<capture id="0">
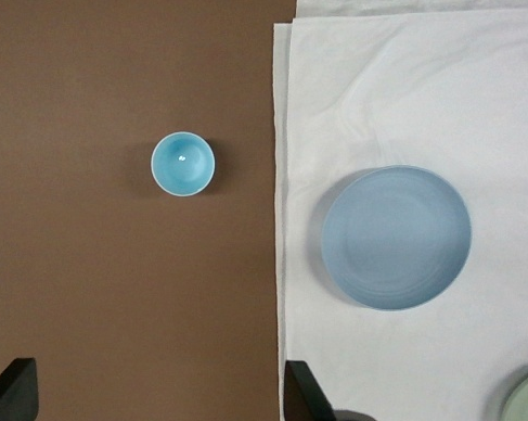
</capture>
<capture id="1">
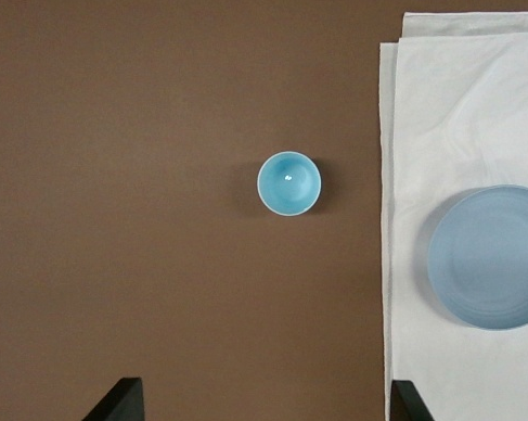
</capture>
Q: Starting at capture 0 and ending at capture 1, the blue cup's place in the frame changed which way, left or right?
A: right
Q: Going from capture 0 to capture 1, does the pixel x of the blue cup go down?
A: no
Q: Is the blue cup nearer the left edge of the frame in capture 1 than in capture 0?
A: no
